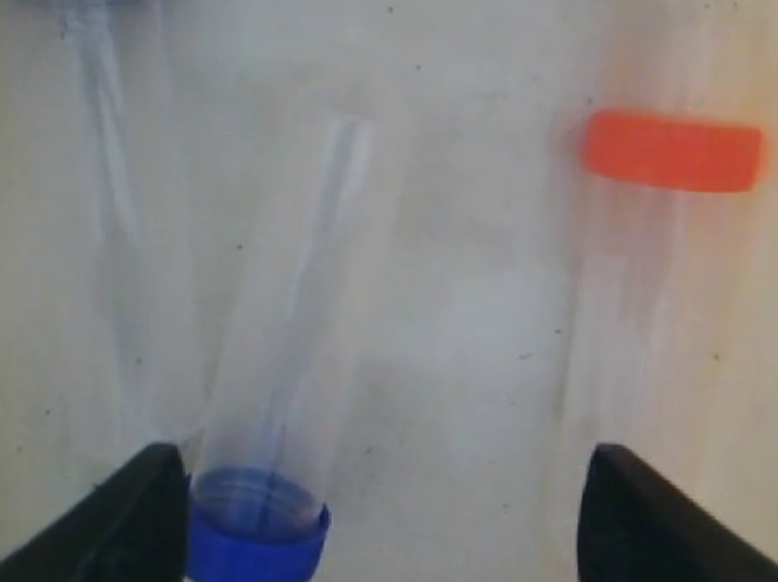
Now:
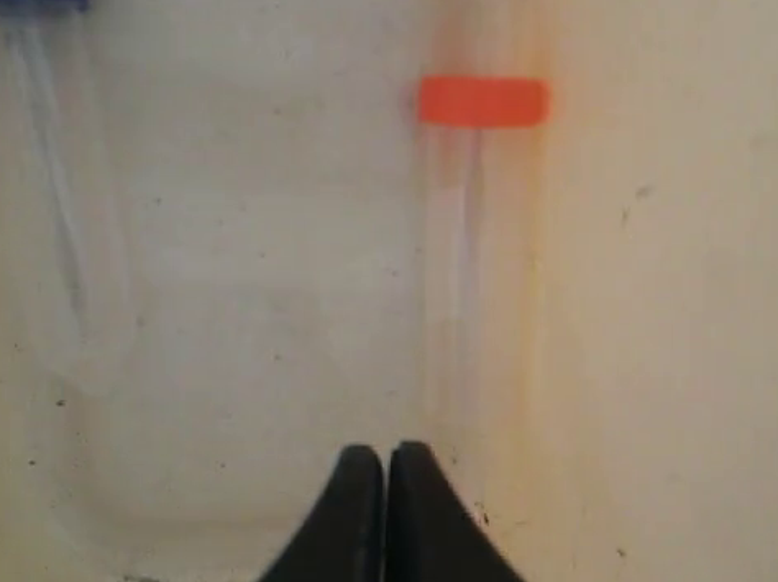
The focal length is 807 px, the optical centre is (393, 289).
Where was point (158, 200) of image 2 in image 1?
[238, 244]
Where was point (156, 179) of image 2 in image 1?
[239, 217]
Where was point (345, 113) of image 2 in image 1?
[487, 150]
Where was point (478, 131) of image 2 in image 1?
[660, 187]
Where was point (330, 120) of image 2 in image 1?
[467, 158]
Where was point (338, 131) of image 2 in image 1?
[476, 173]
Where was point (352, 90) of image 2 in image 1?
[499, 122]
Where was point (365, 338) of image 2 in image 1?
[481, 435]
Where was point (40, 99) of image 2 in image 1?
[101, 105]
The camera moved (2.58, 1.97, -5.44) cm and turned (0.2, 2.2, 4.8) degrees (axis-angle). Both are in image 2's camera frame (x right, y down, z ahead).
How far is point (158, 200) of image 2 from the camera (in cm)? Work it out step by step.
In image 1: (238, 244)
Lens distortion: small
With the camera's turn undone = (238, 244) rotated by (-0.2, -2.2, -4.8) degrees = (203, 261)
Disparity in y = 261 - 200 = 61 px
Pixels from centre = 261 - 289 = -28 px
Depth = (focal length * move down - pixels from centre * move ahead) / disparity = (807 * 1.97 - (-28) * (-5.44)) / 61 = (1589.79 - 152.32) / 61 = 1437.47 / 61 = 23.6 cm
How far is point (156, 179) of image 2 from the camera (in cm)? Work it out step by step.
In image 1: (239, 217)
Lens distortion: small
With the camera's turn undone = (239, 217) rotated by (-0.2, -2.2, -4.8) degrees = (201, 234)
Disparity in y = 234 - 179 = 55 px
Pixels from centre = 234 - 289 = -55 px
Depth = (focal length * move down - pixels from centre * move ahead) / disparity = (807 * 1.97 - (-55) * (-5.44)) / 55 = (1589.79 - 299.2) / 55 = 1290.59 / 55 = 23.5 cm
